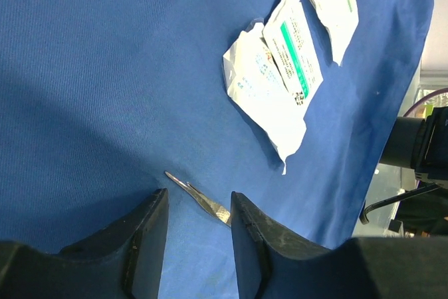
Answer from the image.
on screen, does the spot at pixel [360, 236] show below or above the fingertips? In the image, the spot at pixel [360, 236] is below the fingertips.
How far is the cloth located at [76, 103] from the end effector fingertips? 2.9 inches, roughly.
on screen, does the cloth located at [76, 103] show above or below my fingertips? In the image, the cloth located at [76, 103] is above the fingertips.
